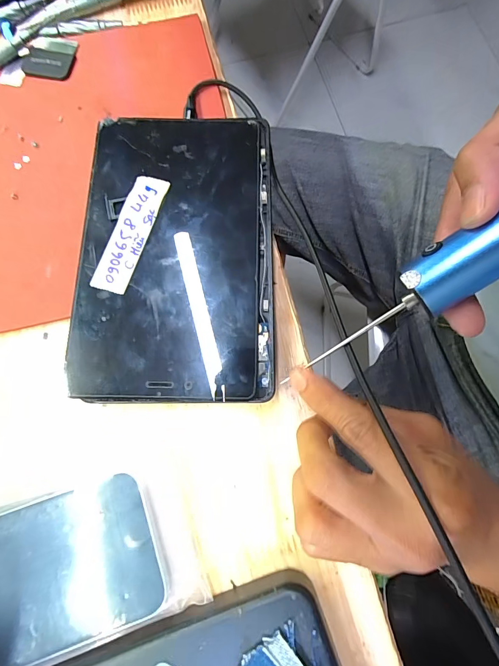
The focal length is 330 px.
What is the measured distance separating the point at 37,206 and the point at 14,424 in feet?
0.514

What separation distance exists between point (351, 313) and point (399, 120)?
31.89 inches

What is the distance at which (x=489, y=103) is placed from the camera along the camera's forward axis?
118.6 cm

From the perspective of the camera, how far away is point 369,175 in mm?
435

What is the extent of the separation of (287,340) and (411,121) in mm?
1329

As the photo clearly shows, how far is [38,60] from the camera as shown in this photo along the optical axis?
0.889ft

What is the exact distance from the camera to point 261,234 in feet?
0.781

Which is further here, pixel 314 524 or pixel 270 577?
pixel 270 577

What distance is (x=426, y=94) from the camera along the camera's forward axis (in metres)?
1.166

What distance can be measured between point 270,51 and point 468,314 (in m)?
1.400

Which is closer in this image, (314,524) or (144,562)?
(314,524)

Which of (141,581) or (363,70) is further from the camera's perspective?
(363,70)

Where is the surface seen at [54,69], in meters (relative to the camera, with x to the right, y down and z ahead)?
(-0.158, -0.213, 0.270)

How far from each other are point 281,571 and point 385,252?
395 millimetres

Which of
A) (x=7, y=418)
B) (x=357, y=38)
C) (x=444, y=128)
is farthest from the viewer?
(x=444, y=128)

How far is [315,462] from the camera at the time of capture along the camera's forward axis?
15.7 centimetres

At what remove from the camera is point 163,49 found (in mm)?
278

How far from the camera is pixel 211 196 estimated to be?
23.7 cm

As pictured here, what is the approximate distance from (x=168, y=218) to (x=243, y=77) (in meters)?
1.193

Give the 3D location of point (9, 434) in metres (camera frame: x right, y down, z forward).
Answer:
(-0.160, 0.068, 0.222)

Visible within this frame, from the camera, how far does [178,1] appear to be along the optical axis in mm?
299

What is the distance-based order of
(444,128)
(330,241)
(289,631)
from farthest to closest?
1. (444,128)
2. (330,241)
3. (289,631)

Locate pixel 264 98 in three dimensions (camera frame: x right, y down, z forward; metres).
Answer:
(0.051, -0.820, 1.171)
